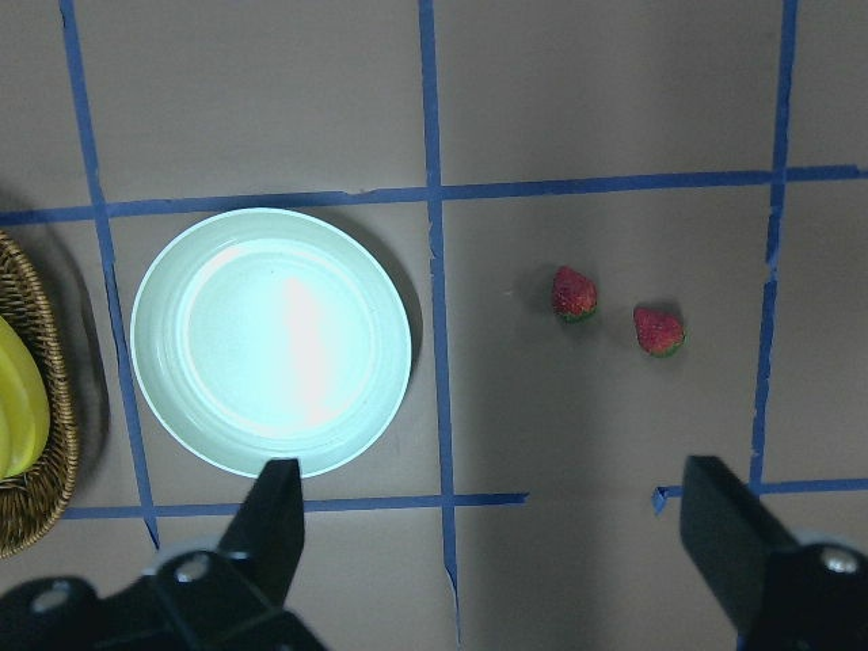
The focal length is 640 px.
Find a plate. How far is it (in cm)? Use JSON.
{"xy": [269, 332], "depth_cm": 46.0}
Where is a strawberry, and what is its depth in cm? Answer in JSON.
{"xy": [574, 292], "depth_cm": 43.1}
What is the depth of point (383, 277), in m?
0.43
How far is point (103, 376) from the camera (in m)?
0.48
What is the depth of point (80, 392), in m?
0.48
